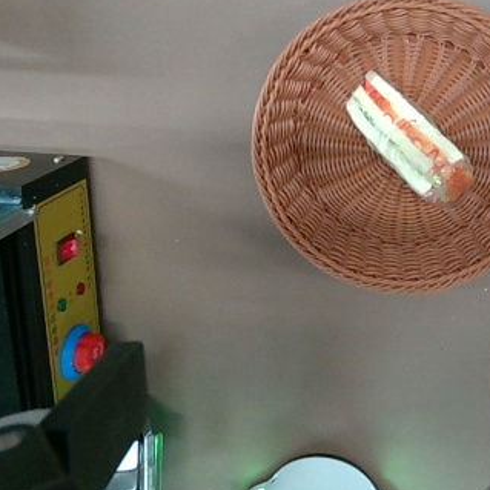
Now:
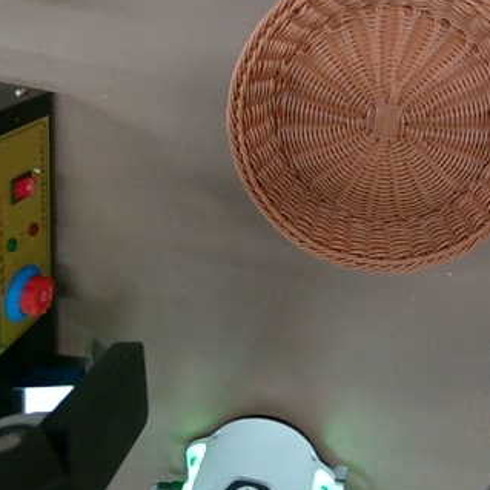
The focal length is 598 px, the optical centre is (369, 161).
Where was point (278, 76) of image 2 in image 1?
[297, 114]
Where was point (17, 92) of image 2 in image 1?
[55, 160]
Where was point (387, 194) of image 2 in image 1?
[414, 216]
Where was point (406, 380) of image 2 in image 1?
[456, 402]
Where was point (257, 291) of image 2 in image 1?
[299, 327]
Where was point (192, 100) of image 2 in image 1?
[218, 148]
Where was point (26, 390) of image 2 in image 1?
hidden
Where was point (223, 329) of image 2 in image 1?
[270, 369]
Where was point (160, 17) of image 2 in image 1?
[181, 74]
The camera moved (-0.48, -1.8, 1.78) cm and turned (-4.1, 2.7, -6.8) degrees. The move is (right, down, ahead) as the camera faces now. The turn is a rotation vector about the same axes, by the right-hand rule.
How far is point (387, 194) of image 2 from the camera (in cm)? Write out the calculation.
Same point in image 1: (414, 216)
Lens distortion: small
Corrected for the turn = (414, 216) rotated by (4.1, -2.7, 6.8) degrees = (381, 176)
Shift in y = 176 - 194 = -18 px
Pixels from centre = 176 - 161 = 15 px
Depth = (focal length * move down - pixels from centre * move ahead) / shift = (598 * (-1.8) - 15 * 1.78) / (-18) = (-1076.4 - 26.7) / (-18) = -1103.1 / (-18) = 61.3 cm
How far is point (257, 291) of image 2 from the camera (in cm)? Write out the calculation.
Same point in image 1: (299, 327)
Lens distortion: small
Corrected for the turn = (299, 327) rotated by (4.1, -2.7, 6.8) degrees = (255, 272)
Shift in y = 272 - 291 = -19 px
Pixels from centre = 272 - 161 = 111 px
Depth = (focal length * move down - pixels from centre * move ahead) / shift = (598 * (-1.8) - 111 * 1.78) / (-19) = (-1076.4 - 197.58) / (-19) = -1273.98 / (-19) = 67.1 cm
